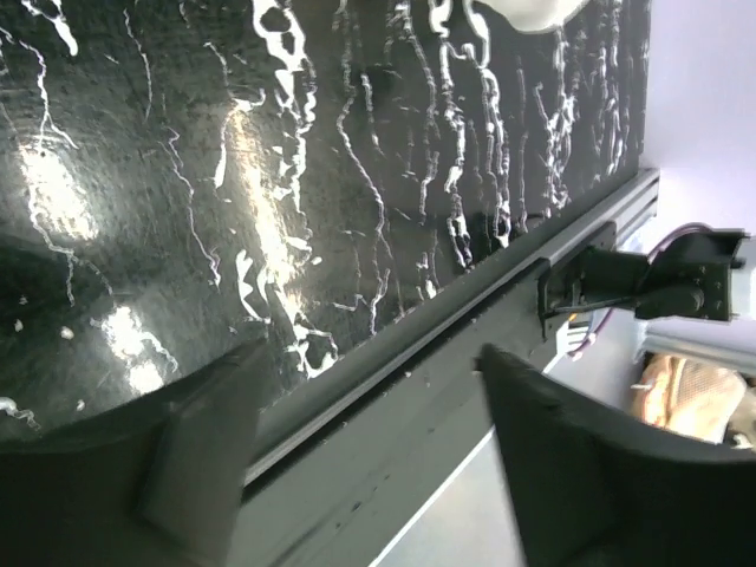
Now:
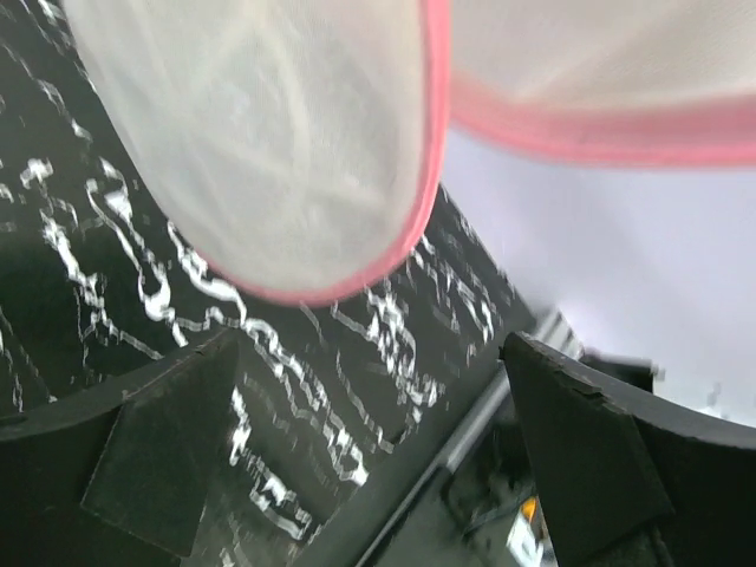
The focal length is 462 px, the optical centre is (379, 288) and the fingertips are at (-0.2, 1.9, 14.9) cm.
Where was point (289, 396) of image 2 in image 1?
[490, 152]
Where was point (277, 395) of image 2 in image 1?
[483, 148]
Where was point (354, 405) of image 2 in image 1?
[519, 184]
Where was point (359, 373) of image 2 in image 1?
[531, 158]
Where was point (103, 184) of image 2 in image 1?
out of view
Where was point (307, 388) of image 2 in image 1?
[501, 152]
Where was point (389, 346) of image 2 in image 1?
[555, 145]
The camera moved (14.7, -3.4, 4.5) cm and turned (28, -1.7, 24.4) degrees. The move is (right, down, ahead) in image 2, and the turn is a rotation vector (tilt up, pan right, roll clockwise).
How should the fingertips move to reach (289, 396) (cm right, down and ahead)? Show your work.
In image 1: (490, 152)
Lens distortion: small
With the camera's turn undone = (490, 152) rotated by (-28, 1.7, -24.4) degrees = (483, 340)
Disparity in x = 483 − 289 = 194 px
Pixels from centre = 483 − 379 = 104 px
Depth = (focal length × move right − pixels from centre × move ahead) ÷ disparity = (462 × 14.7 − 104 × 4.5) ÷ 194 = (6791.4 − 468) ÷ 194 = 6323.4 ÷ 194 = 32.6 cm
Right of the camera = (x − centre x) × depth ÷ focal length = (289 − 379) × 32.6 ÷ 462 = -6.4 cm
Down from the camera = (y − centre y) × depth ÷ focal length = (396 − 288) × 32.6 ÷ 462 = 7.6 cm
From the fingertips = (right, down, depth) − fingertips = (-6.4, 7.6, 32.6) − (-0.2, 1.9, 14.9) = (-6.2, 5.7, 17.7) cm
If I closed now, would that point be between the fingertips? no
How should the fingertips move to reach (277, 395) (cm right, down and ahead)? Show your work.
In image 1: (483, 148)
Lens distortion: small
With the camera's turn undone = (483, 148) rotated by (-28, 1.7, -24.4) degrees = (475, 340)
Disparity in x = 475 − 277 = 198 px
Pixels from centre = 475 − 379 = 96 px
Depth = (focal length × move right − pixels from centre × move ahead) ÷ disparity = (462 × 14.7 − 96 × 4.5) ÷ 198 = (6791.4 − 432) ÷ 198 = 6359.4 ÷ 198 = 32.1 cm
Right of the camera = (x − centre x) × depth ÷ focal length = (277 − 379) × 32.1 ÷ 462 = -7.1 cm
Down from the camera = (y − centre y) × depth ÷ focal length = (395 − 288) × 32.1 ÷ 462 = 7.4 cm
From the fingertips = (right, down, depth) − fingertips = (-7.1, 7.4, 32.1) − (-0.2, 1.9, 14.9) = (-6.9, 5.5, 17.2) cm
If I closed now, would that point be between the fingertips? no
